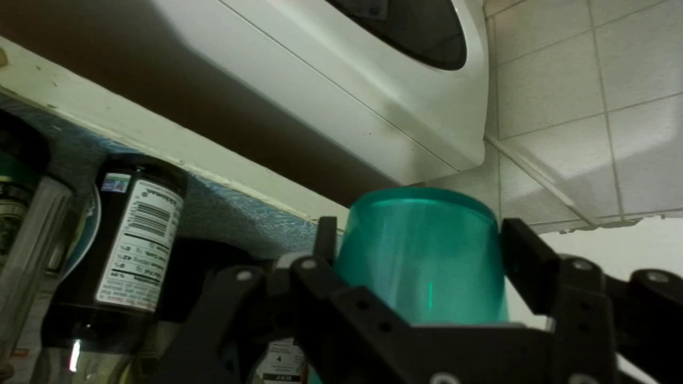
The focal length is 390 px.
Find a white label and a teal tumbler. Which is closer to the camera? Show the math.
White label: at (134, 275), depth ≈ 19.1 cm
Teal tumbler: at (420, 246), depth ≈ 14.8 cm
Comparison: 14.8 < 19.1
Closer to the camera: teal tumbler
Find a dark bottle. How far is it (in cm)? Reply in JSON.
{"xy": [103, 304], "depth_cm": 18.0}
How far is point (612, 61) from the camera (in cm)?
40.4
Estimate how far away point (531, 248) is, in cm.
13.6
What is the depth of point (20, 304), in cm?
22.8
